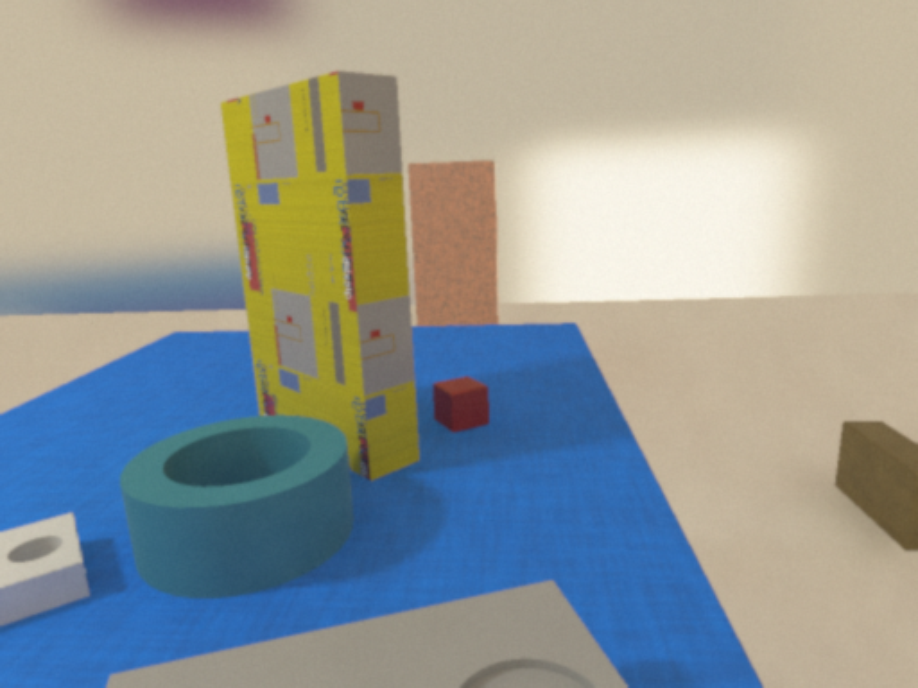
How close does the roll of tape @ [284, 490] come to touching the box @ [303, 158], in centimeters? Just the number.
2.5
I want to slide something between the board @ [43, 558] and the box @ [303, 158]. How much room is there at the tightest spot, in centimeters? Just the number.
15.4
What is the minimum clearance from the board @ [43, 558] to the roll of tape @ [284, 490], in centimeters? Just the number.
2.2
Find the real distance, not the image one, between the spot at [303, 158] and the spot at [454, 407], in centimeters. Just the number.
20.6
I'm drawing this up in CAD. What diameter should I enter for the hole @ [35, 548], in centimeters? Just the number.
2.3
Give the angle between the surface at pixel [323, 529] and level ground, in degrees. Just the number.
90
